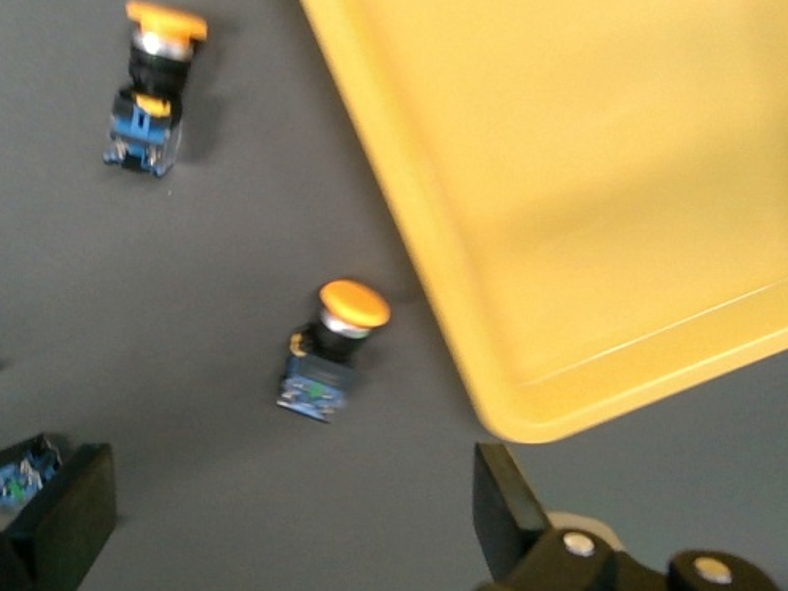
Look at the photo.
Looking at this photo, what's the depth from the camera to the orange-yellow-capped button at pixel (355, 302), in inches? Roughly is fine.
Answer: 13 in
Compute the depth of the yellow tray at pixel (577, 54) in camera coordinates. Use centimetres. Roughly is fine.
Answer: 32 cm
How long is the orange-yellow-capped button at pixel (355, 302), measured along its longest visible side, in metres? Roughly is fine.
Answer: 0.04 m
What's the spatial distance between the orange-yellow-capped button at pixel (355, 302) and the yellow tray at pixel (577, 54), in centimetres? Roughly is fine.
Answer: 18 cm
